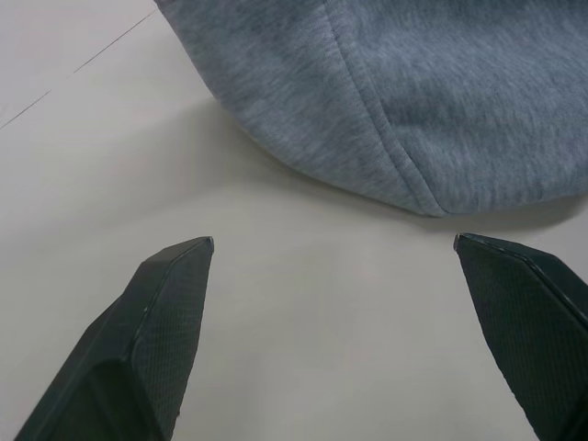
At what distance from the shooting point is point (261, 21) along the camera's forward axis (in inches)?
5.04

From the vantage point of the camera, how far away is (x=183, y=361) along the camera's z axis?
0.076 meters

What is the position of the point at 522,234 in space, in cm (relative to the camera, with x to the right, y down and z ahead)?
(10.0, 0.6, 15.7)

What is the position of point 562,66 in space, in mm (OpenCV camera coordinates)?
(110, -64, 146)

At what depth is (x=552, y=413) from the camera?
6.5 centimetres

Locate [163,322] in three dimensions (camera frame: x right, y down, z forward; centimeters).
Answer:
(-2.4, 1.8, 6.7)

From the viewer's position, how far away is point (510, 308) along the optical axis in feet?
0.251

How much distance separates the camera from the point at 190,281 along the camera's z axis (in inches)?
3.25

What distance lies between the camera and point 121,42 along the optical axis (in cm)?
25.8

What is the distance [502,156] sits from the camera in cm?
14.1

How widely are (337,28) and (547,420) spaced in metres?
0.125

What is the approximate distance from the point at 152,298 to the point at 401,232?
0.384 feet

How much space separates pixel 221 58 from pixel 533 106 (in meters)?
0.123

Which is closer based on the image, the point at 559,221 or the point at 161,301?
the point at 161,301

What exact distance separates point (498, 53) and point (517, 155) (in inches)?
1.70

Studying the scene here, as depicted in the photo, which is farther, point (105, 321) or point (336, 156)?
point (336, 156)

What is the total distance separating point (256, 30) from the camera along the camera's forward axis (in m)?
0.130

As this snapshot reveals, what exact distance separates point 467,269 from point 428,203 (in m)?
0.056

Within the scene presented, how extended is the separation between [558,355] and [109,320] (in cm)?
7.8

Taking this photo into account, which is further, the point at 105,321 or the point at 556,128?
the point at 556,128

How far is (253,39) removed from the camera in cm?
13.3
